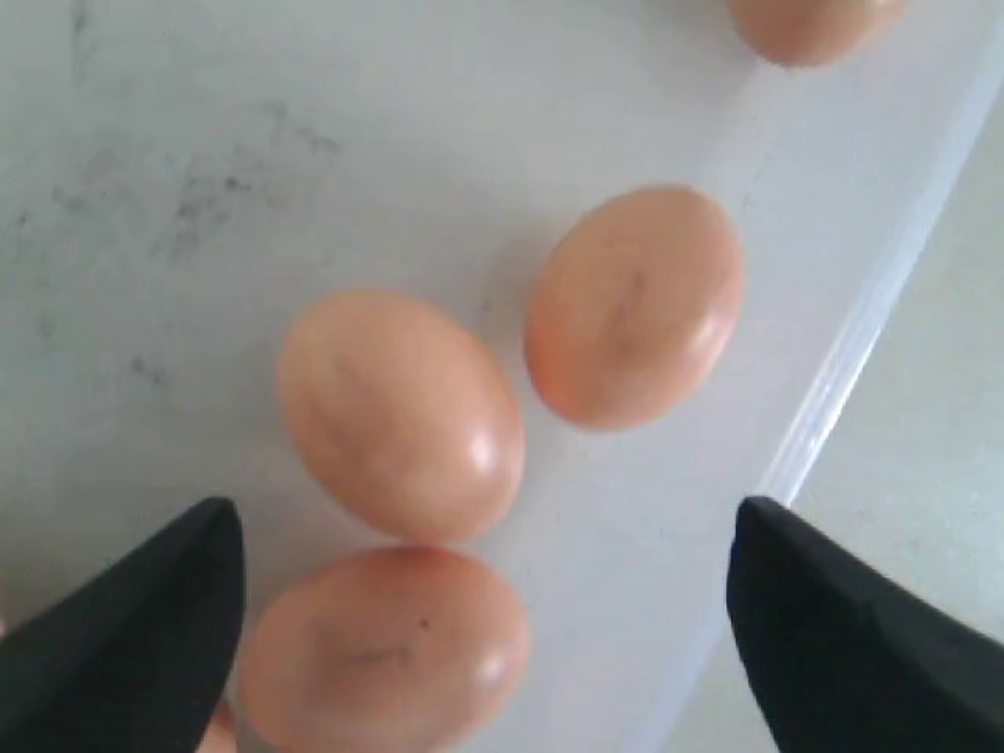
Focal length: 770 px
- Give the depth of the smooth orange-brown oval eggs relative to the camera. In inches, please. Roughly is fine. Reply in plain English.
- The camera is separated from the smooth orange-brown oval eggs by 5 inches.
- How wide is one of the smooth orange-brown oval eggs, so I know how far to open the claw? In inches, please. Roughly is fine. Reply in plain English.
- The breadth of the smooth orange-brown oval eggs is about 2 inches.
